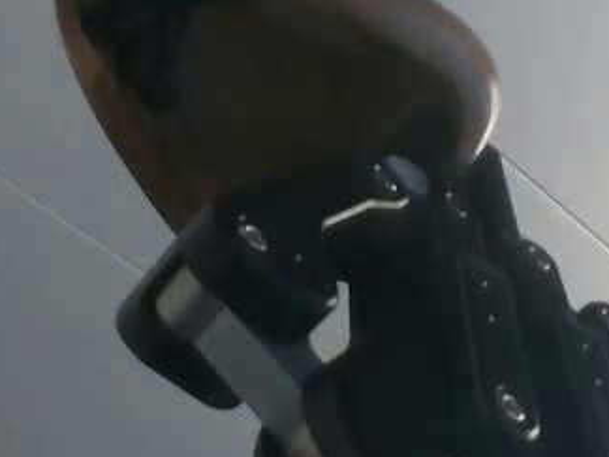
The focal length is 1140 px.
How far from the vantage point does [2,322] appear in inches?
53.62

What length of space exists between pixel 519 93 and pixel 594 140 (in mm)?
106

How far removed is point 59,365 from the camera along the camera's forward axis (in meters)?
1.399

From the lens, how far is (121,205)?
1281mm

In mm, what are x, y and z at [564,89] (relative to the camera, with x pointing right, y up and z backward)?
(279, 148, -1246)

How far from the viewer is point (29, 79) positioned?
120.1cm

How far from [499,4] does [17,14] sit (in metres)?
0.486

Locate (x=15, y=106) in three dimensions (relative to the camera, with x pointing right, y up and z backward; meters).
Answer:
(-0.303, 0.127, -1.215)

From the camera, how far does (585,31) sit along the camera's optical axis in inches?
47.80

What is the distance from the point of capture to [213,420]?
4.773 feet

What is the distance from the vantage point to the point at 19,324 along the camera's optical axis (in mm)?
1363

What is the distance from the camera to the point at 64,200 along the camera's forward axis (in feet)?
4.181

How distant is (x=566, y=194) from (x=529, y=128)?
0.320ft
